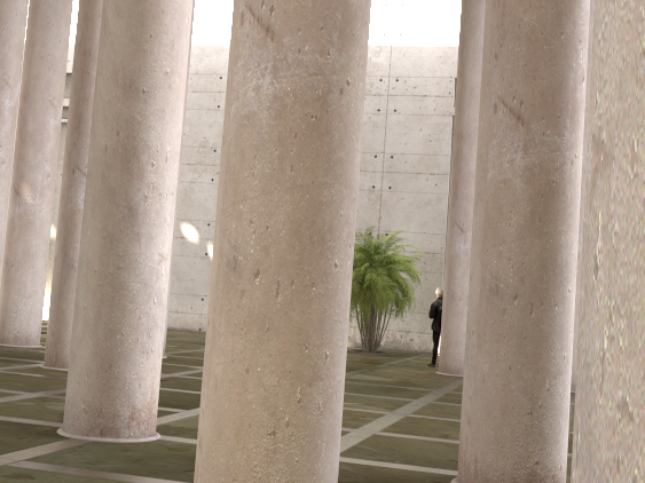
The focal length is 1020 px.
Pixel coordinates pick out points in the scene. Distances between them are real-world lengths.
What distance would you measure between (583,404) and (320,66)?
4294mm

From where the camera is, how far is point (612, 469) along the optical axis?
124 cm

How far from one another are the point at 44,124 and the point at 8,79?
173 cm

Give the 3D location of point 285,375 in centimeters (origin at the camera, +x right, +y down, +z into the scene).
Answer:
(-19, 70, 536)

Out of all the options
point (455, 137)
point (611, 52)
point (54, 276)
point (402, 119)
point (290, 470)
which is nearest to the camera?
point (611, 52)

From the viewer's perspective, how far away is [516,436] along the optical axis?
7.39m

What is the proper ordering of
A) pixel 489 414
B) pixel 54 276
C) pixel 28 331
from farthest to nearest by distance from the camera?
pixel 28 331, pixel 54 276, pixel 489 414

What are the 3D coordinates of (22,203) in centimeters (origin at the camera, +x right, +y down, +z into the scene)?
(-544, -70, 1830)

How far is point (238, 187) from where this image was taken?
18.0 feet

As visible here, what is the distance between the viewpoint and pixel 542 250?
7458 mm

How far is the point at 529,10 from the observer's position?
757cm

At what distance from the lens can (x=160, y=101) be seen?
28.6 ft

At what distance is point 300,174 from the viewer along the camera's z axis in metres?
5.41

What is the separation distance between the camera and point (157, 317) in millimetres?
8775

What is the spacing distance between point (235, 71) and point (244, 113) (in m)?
0.28

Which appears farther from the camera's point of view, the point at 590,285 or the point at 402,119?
the point at 402,119

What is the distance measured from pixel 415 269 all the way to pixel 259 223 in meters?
20.5

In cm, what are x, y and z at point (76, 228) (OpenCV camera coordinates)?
(-354, -19, 1451)

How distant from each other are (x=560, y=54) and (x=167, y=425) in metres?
5.02

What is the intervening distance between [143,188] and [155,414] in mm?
1971

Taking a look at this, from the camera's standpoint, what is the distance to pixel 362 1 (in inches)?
223

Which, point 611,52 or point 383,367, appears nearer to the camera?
point 611,52

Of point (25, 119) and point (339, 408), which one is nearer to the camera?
point (339, 408)
